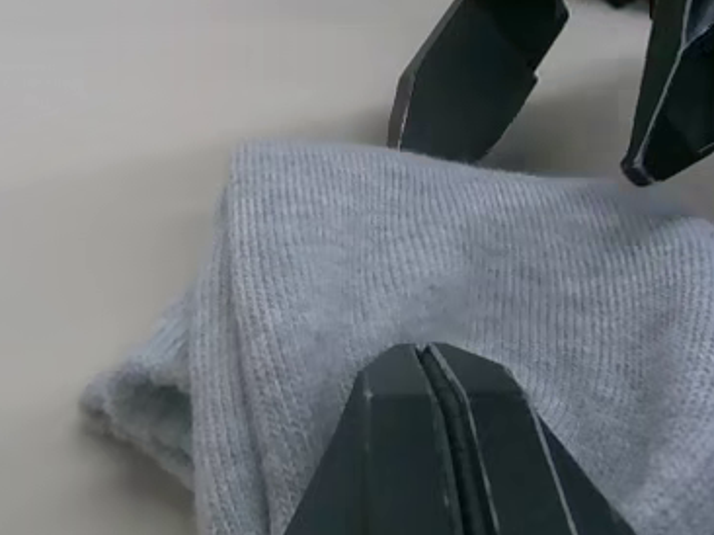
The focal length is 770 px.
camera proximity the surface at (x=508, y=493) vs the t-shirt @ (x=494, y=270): the surface at (x=508, y=493)
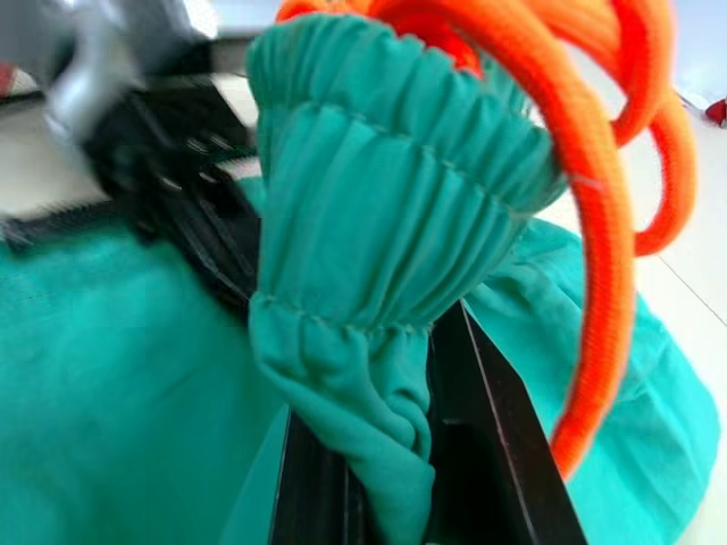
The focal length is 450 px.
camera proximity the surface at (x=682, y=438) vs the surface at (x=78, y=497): the surface at (x=78, y=497)
